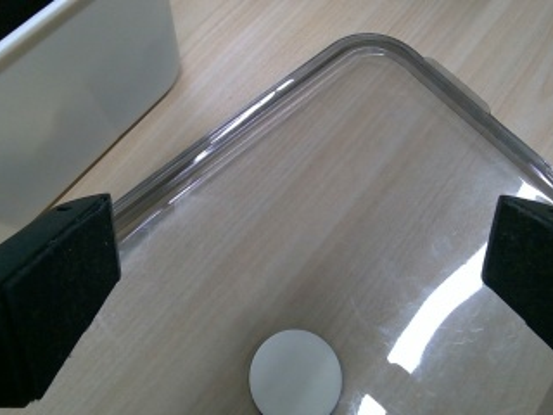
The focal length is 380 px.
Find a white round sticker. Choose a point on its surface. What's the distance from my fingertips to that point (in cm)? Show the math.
Where the fingertips would meet: at (308, 229), depth ≈ 11.2 cm
White round sticker: at (298, 374), depth ≈ 13.9 cm
Ahead = object depth - fingertip depth = 13.9 - 11.2 = 2.7 cm
Right of the fingertips ≈ -0.1 cm
Down from the fingertips ≈ 5.6 cm
Distance = √(ahead² + right² + down²) = √(2.7² + (-0.1)² + 5.6²) = 6.2 cm
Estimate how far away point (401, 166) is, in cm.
17.3
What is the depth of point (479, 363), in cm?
14.6
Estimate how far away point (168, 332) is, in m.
0.148
